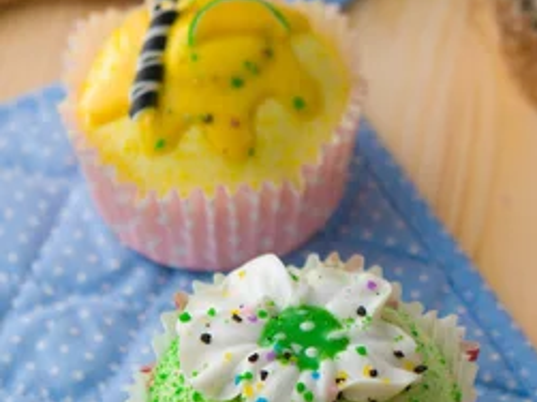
Question: What's the distance from my viewpoint to the yellow frosted cupcake @ x=215, y=118?
Answer: 64.0 cm

Question: How far do you reckon the yellow frosted cupcake @ x=215, y=118 is from the surface at x=159, y=110?
Answer: 1.3 cm

Question: Range to the surface at x=484, y=202?
Answer: 68.7 cm

Question: Looking at this photo, what's the depth of the surface at x=471, y=165?
Answer: 69.6 cm

